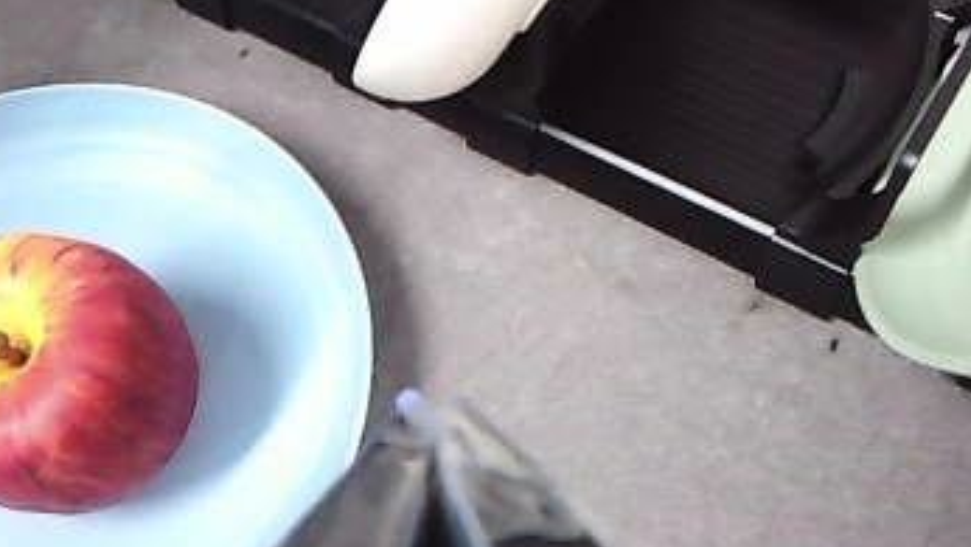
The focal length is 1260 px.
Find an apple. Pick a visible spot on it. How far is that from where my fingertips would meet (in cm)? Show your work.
Where the fingertips would meet: at (433, 439), depth: about 13.4 cm
Apple: at (49, 354), depth: about 30.0 cm
Forward = object depth - fingertip depth = 30.0 - 13.4 = 16.6 cm
Right of the fingertips: about -9.1 cm
Down from the fingertips: about 1.2 cm
Total distance = sqrt(forward^2 + right^2 + down^2) = sqrt(16.6^2 + (-9.1)^2 + 1.2^2) = 19.0 cm
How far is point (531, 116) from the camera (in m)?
0.38
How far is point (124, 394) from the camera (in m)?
0.30
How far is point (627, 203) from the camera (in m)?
0.39
